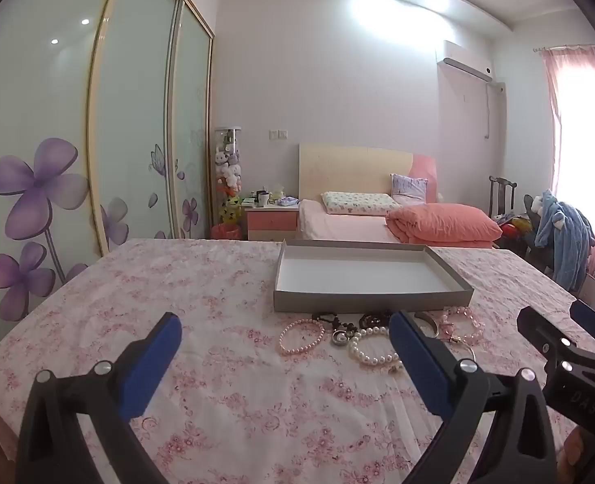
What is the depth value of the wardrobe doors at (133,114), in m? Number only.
0.99
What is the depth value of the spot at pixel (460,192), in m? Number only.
2.52
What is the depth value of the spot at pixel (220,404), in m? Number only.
0.19
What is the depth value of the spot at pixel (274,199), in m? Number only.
2.29
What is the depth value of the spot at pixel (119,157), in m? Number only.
0.94
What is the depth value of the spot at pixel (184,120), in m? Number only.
1.61
